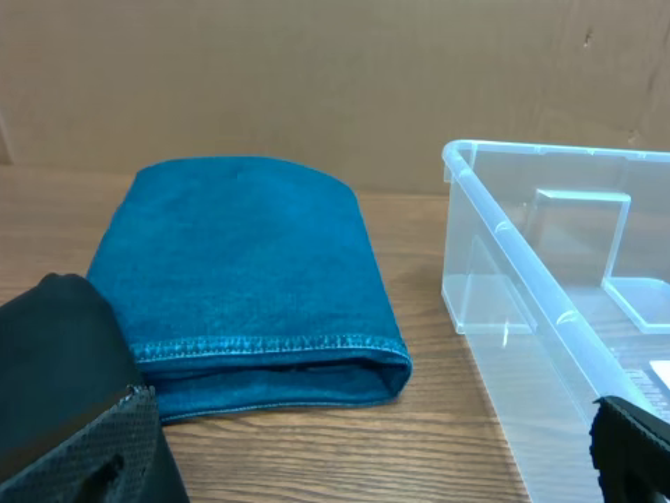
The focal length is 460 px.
What direction, left or right, puts the gripper in line with the black cloth at column 18, row 426? Left
distance camera the black cloth at column 18, row 426
(Unit: centimeters) Round it. Approx. 20 centimetres
Should the gripper go up or down in the onboard camera view so it's aimed squarely at the black cloth at column 18, row 426? Down
